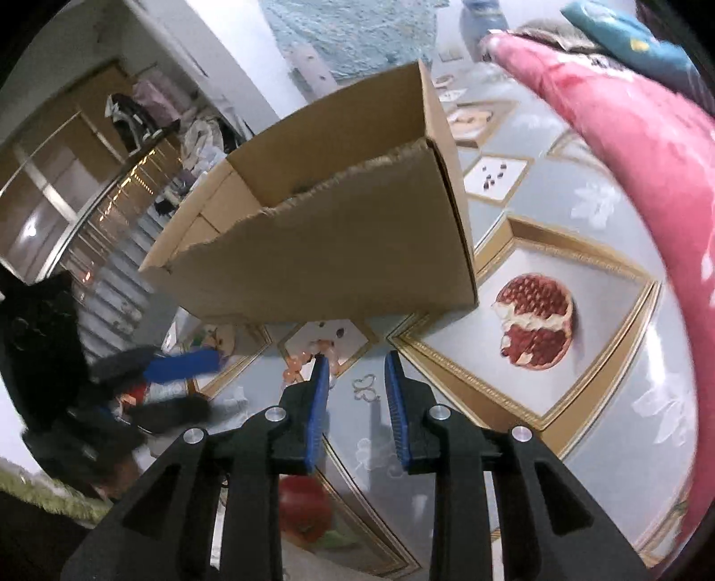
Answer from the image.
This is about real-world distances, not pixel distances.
The straight-line distance between the spot at column 145, row 309 and the spot at column 260, row 275 is 257 cm.
The camera sees the spot at column 375, row 343 at a depth of 19 cm.
The scene depth at the spot at column 423, row 235 is 12 cm.
The camera sees the spot at column 422, row 400 at a depth of 9 cm.
